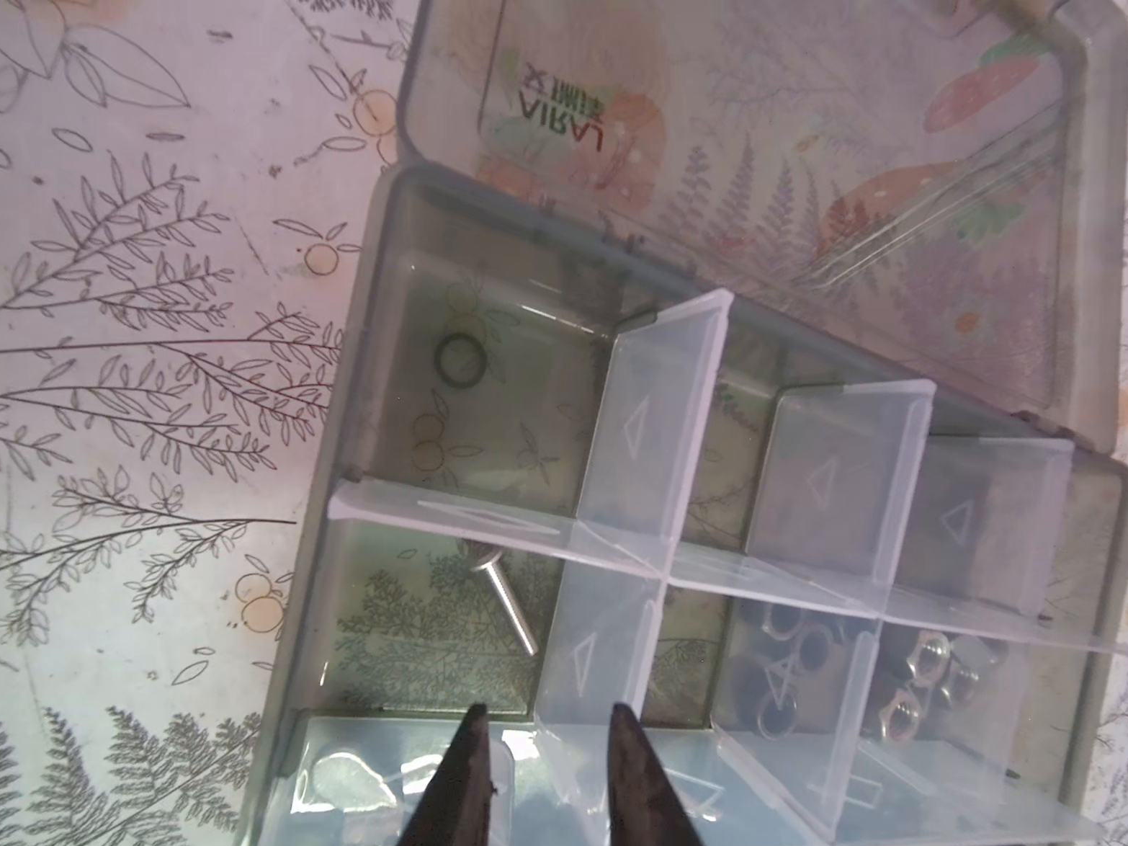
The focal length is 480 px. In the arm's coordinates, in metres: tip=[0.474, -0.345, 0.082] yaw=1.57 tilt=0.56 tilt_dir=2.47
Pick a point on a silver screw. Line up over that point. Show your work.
Silver screw: pixel (488, 563)
Where the gripper would land: (489, 614)
Offset right in the picture ≈ 0.000 m
Offset up in the picture ≈ 0.015 m
Picture right, in the arm's axes = (cos(yaw), sin(yaw)) = (cos(1.57), sin(1.57)) = (0.001, 1.000)
Picture up, in the arm's axes = (-sin(yaw), cos(yaw)) = (-1.000, 0.001)
Move = offset right × picture right + offset up × picture up = 0.000 × (0.001, 1.000) + 0.015 × (-1.000, 0.001) = (-0.015, 0.000) m
Goal = tip + move = (0.474, -0.345) + (-0.015, 0.000) = (0.459, -0.345) m
Length of the move = √((-0.015)² + 0.000²) = 0.015 m
Already lined up (within 0.02 m)? 0.015 < 0.02, so yes
